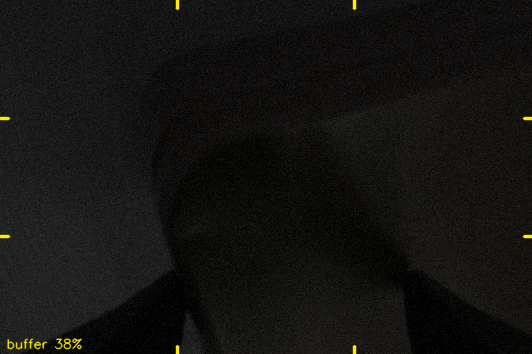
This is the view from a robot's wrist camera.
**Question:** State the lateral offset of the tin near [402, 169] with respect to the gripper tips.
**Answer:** 2.9 cm to the right.

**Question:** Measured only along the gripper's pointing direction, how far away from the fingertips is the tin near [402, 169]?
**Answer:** 0.8 cm.

